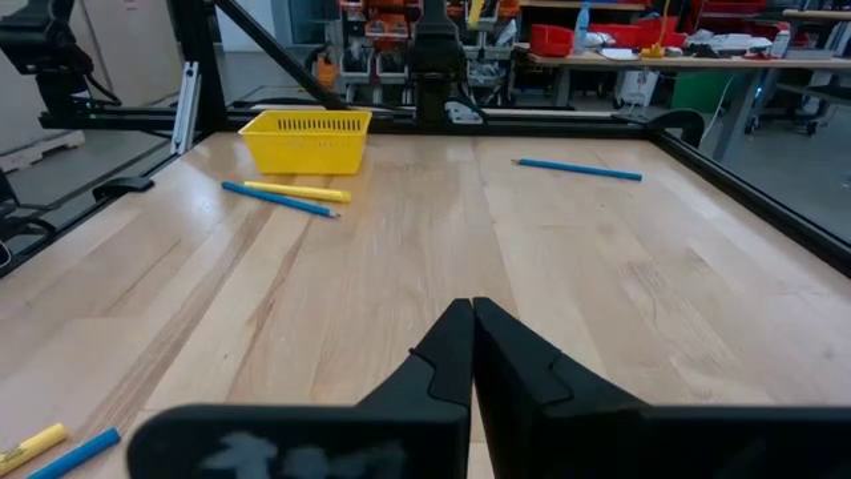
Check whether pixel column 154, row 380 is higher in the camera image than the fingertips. no
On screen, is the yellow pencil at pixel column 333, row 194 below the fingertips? no
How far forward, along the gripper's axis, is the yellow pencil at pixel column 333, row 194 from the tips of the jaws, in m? 0.371 meters
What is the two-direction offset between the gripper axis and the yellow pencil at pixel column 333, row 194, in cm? left by 11.8 centimeters and down by 6.5 centimeters
